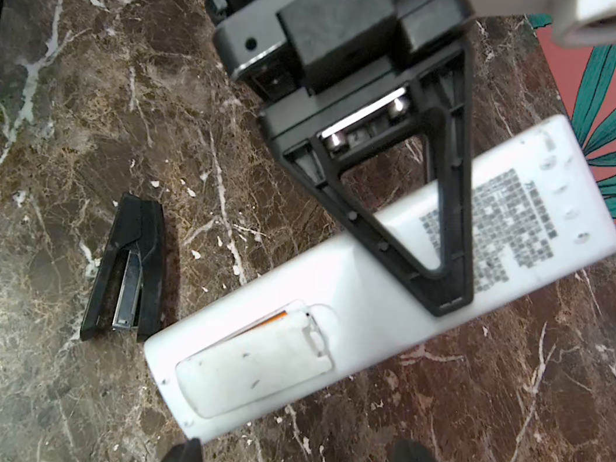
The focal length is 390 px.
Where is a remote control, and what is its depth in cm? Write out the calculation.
Position in the image: (350, 302)
Edge pixels: (155, 382), (594, 180)
Size in the image = sqrt((594 - 155)^2 + (382 - 180)^2) = 483 px
Physical size: about 17.6 cm
Distance = focal length * physical size / size in the image = 390 * 17.6 / 483 = 14.2 cm
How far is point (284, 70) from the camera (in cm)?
11.7
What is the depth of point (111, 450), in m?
0.27
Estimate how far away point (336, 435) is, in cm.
31.9
